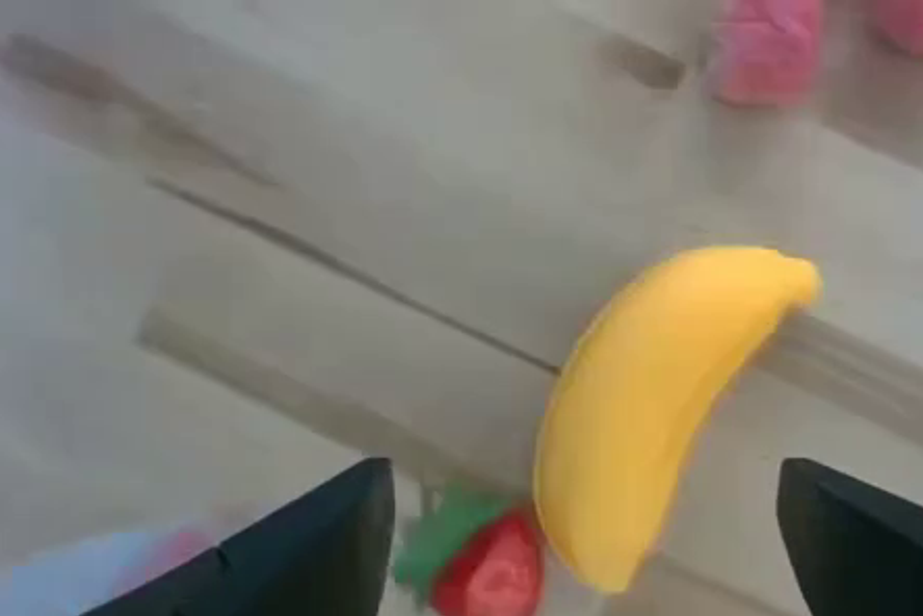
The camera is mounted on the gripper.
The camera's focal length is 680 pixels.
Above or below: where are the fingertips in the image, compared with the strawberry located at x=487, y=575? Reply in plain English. The fingertips appear above the strawberry located at x=487, y=575 in the image.
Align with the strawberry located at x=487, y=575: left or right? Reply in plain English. With respect to the fingers, the strawberry located at x=487, y=575 is located on the left.
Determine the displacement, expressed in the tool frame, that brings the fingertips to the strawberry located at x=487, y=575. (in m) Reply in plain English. Using the gripper's own axes, the move from the fingertips to the strawberry located at x=487, y=575 is 0.024 m to the left, 0.049 m down and 0.042 m forward.
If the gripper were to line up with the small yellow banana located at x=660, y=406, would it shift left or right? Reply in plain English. Relative to my fingers, the small yellow banana located at x=660, y=406 is on my right.
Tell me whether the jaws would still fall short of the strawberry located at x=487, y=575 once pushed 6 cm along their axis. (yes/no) No.
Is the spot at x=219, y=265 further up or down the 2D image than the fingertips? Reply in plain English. In the 2D image, the spot at x=219, y=265 appears further up.
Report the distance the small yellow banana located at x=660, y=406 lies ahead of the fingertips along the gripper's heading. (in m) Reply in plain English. The approach depth from the fingertips to the small yellow banana located at x=660, y=406 is about 0.044 m.
